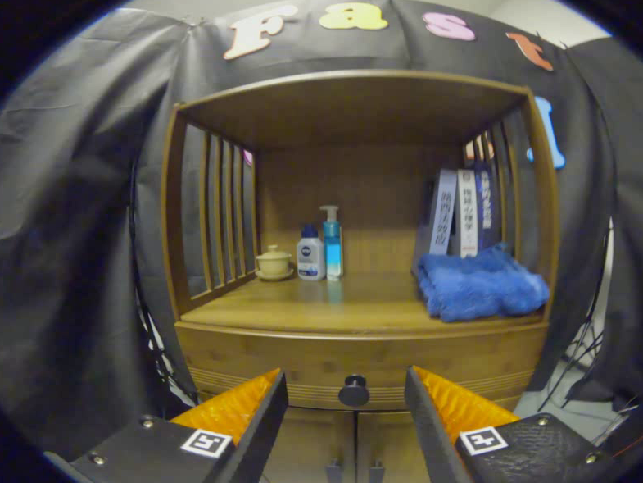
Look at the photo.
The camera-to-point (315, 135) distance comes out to 0.570 meters.
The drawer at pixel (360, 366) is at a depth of 0.295 meters.
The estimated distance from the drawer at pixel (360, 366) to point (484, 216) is 0.376 meters.
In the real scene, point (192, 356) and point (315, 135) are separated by 0.554 meters, point to point.
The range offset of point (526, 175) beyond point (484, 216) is 0.150 meters.
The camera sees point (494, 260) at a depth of 0.369 meters.
